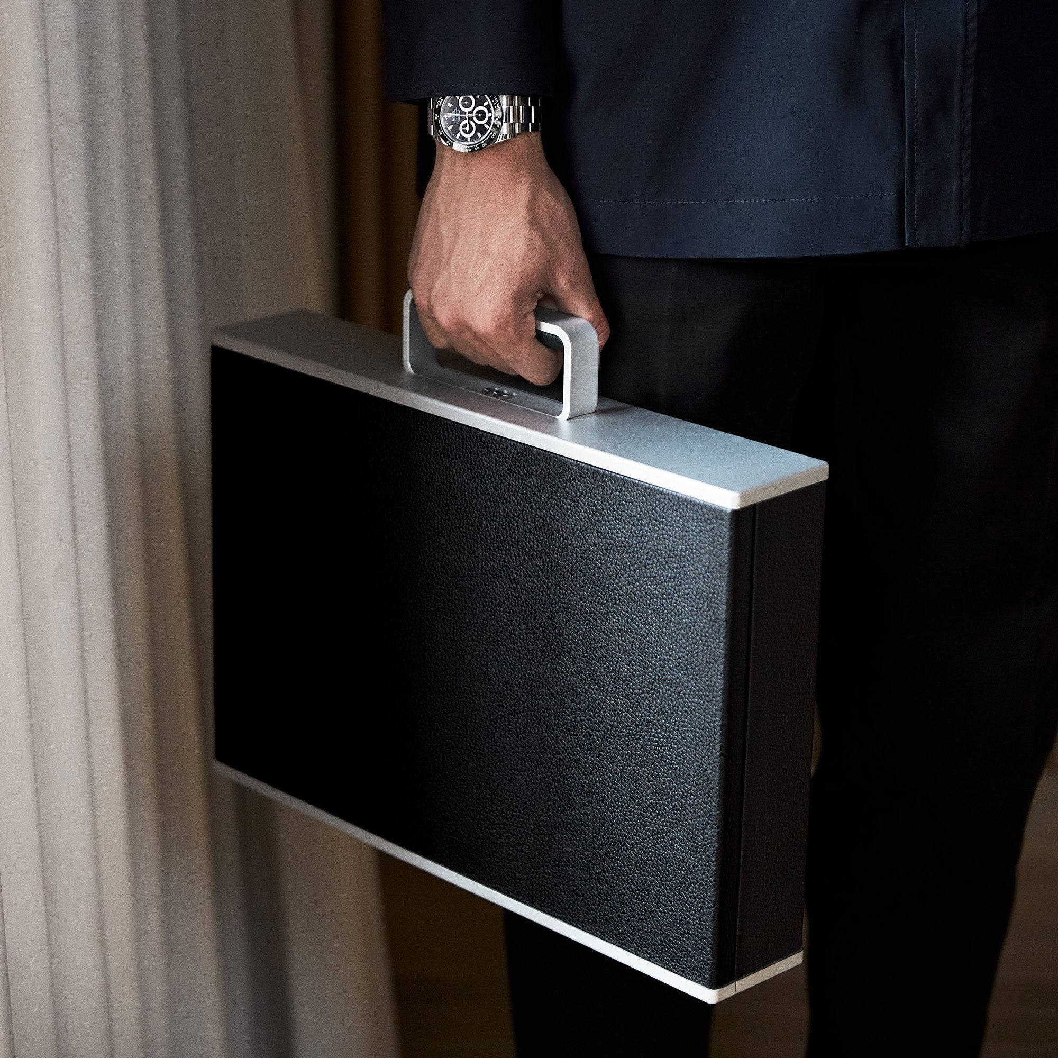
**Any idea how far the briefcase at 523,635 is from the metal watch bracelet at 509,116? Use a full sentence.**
Between the briefcase at 523,635 and the metal watch bracelet at 509,116, the distance is 10.0 inches.

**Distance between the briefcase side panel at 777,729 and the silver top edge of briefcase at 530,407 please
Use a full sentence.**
From the briefcase side panel at 777,729 to the silver top edge of briefcase at 530,407 it is 7.9 inches.

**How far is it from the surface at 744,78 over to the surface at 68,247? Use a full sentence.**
From the surface at 744,78 to the surface at 68,247 it is 14.0 inches.

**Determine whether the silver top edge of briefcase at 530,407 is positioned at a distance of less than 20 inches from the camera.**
No.

